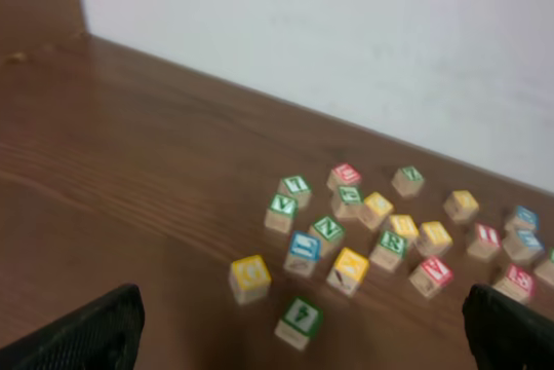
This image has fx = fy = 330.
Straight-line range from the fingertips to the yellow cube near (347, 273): 25.4 cm.
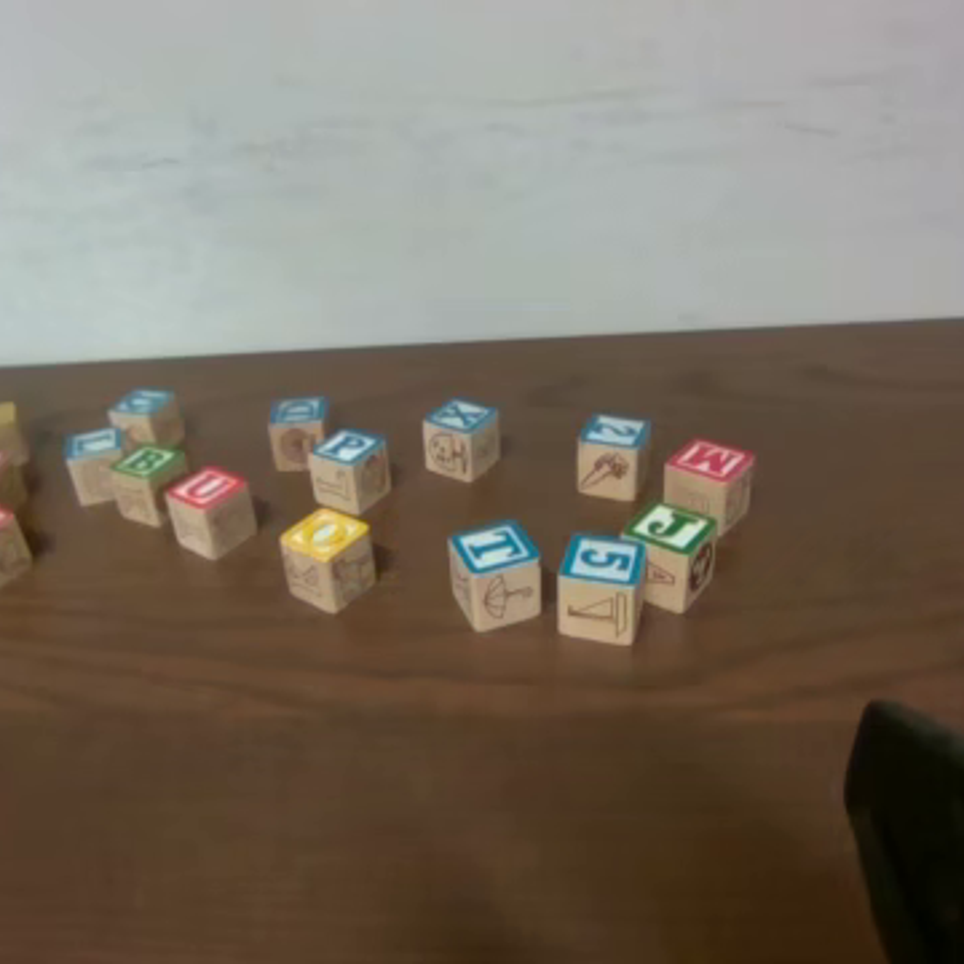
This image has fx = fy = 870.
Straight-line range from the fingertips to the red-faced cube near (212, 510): 32.8 cm.
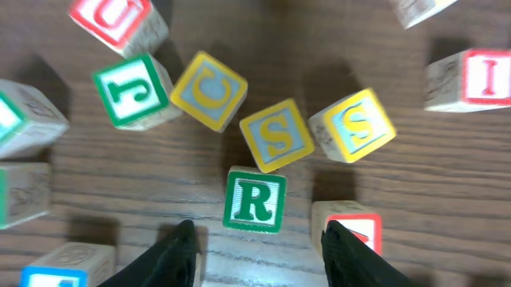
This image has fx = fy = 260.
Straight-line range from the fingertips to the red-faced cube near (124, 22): 11.8 cm.
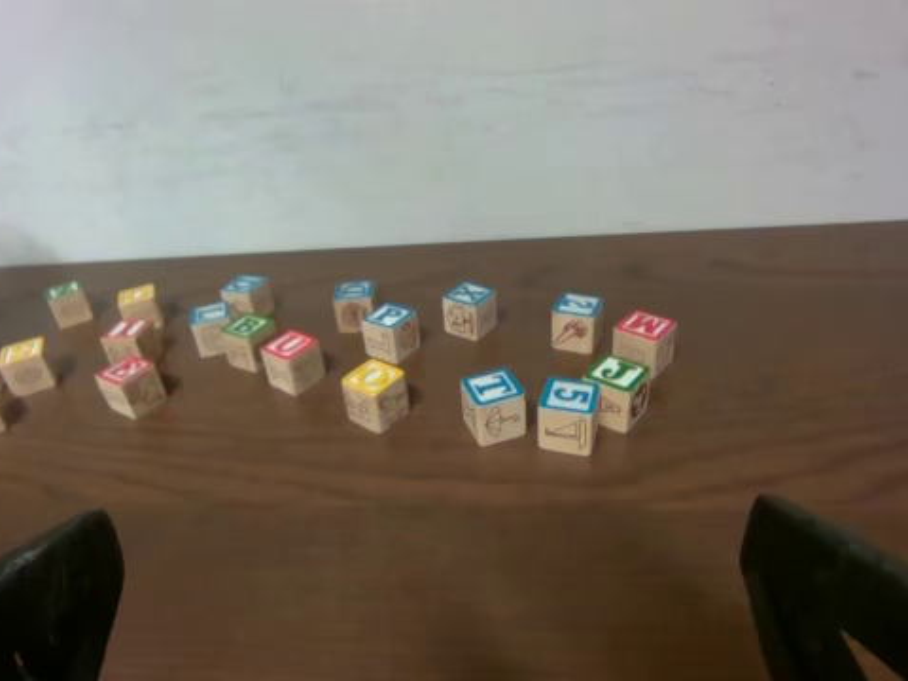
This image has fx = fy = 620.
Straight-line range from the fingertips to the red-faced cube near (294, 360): 32.8 cm.
